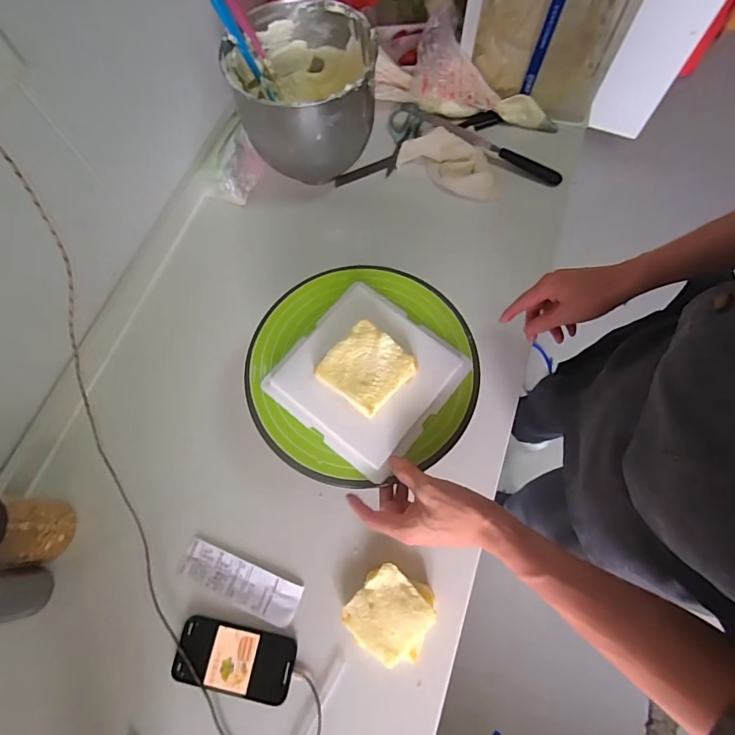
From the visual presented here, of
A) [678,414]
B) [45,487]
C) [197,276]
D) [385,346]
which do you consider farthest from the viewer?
[197,276]

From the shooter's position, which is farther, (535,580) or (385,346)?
(385,346)

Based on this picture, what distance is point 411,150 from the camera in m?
0.804

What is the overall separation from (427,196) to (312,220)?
8.62 inches

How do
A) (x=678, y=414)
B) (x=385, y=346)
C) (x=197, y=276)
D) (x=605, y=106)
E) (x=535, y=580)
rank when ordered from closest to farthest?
(x=678, y=414), (x=535, y=580), (x=385, y=346), (x=197, y=276), (x=605, y=106)

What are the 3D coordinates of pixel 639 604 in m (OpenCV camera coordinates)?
(0.217, 0.189, 0.351)

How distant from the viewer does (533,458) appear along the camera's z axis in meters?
1.394

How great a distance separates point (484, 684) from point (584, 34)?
152.9 centimetres

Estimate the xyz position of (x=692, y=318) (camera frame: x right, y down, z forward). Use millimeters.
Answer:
(247, -37, 334)

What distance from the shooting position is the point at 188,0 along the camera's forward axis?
0.713m

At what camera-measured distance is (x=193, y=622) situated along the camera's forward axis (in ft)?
1.869

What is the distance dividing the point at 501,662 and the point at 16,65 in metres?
1.547

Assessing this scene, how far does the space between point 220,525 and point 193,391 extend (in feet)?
0.787

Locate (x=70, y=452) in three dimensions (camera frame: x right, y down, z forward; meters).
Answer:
(-0.422, 0.121, 0.625)

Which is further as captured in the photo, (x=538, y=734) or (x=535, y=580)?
(x=538, y=734)

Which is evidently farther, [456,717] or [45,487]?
[456,717]

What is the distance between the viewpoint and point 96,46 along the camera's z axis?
2.159 ft

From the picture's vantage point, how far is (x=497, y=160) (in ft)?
2.637

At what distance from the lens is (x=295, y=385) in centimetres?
54.2

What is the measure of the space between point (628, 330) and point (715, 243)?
9.01 inches

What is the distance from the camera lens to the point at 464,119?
0.856 metres

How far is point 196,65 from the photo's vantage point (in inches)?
29.64

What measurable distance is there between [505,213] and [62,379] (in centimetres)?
78.9
